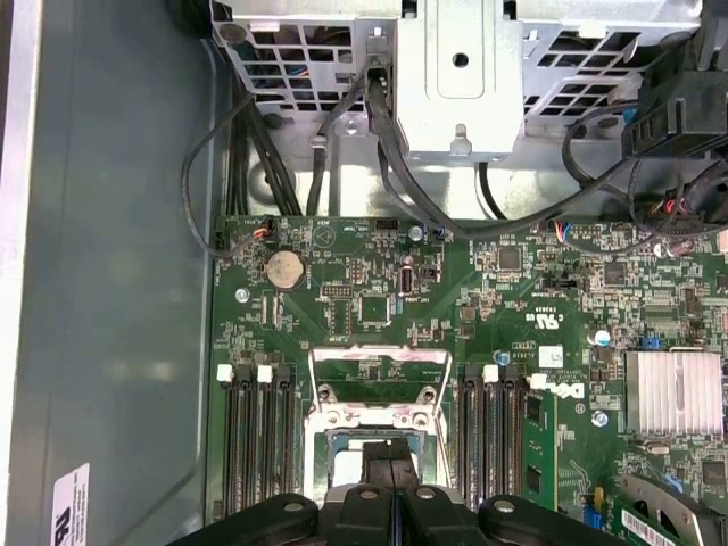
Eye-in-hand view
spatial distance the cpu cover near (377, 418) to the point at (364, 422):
0.7 cm
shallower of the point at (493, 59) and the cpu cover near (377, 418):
the point at (493, 59)
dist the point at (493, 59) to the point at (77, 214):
15.4 cm
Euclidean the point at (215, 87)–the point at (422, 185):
12.8 cm
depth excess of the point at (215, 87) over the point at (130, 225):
8.1 cm
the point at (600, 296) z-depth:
24.6 cm
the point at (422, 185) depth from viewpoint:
26.5 cm
